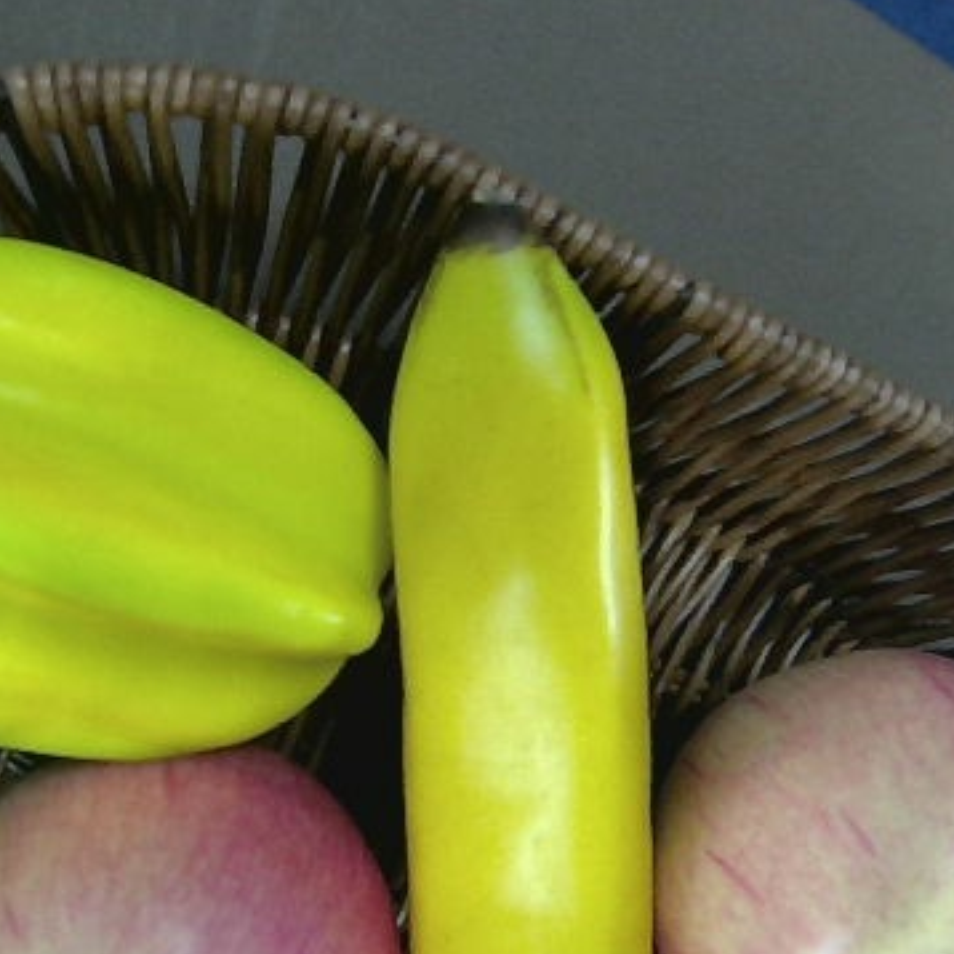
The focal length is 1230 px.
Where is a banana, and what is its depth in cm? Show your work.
Pixel: (515, 496)
Edges: (406, 699), (646, 693)
Size in pixels = √((646 − 406)² + (699 − 693)²) = 240 px
Physical size ≈ 3.6 cm
Distance from the camera = focal length × physical size ÷ size in pixels = 1230 × 3.6 ÷ 240 = 18.4 cm
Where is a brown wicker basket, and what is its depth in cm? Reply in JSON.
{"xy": [822, 510], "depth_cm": 22.1}
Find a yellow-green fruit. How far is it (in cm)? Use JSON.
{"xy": [41, 502], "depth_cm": 16.0}
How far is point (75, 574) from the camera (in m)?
0.161
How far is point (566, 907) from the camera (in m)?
0.185
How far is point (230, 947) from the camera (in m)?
0.179
